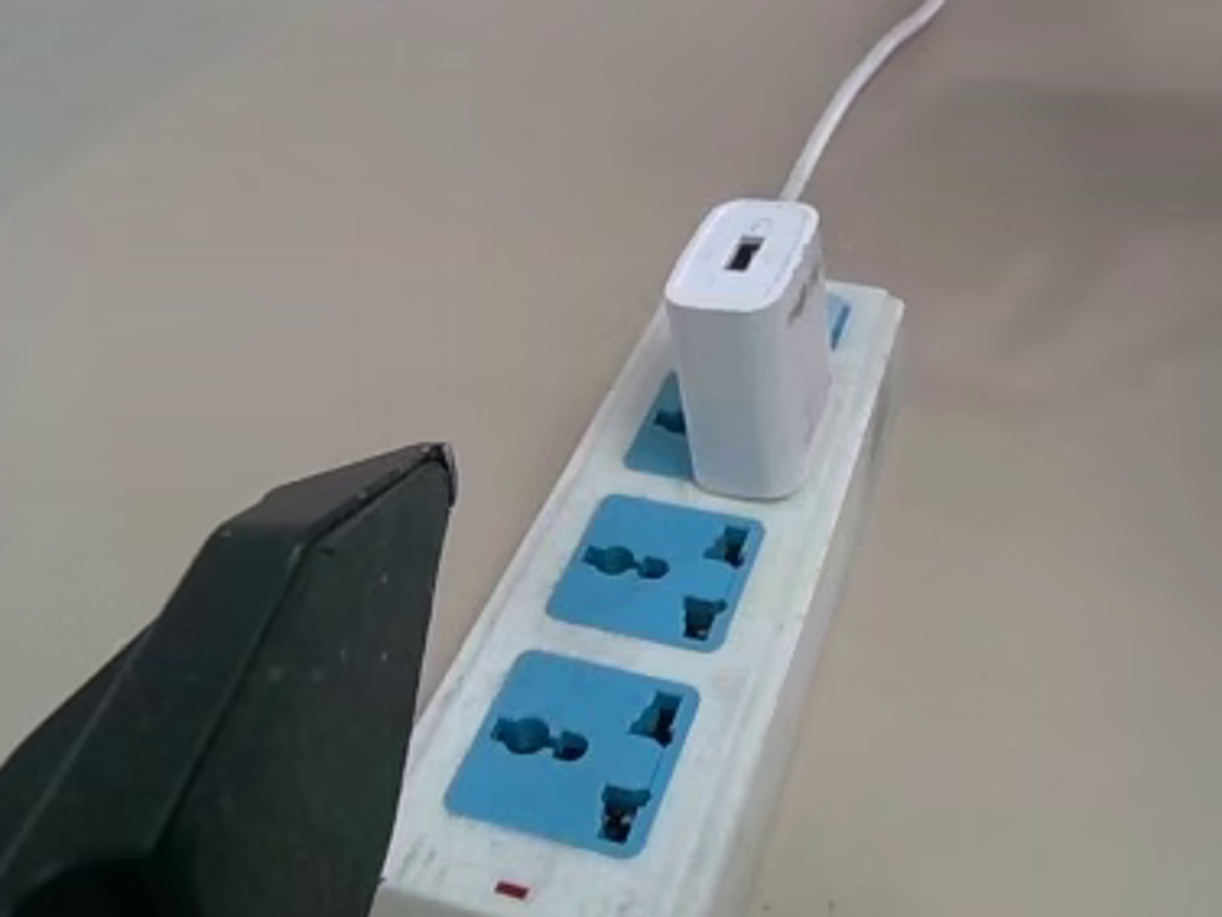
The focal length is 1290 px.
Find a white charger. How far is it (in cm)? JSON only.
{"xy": [752, 349], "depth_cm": 23.1}
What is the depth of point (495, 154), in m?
0.414
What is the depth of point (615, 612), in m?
0.230
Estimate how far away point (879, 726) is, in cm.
24.8
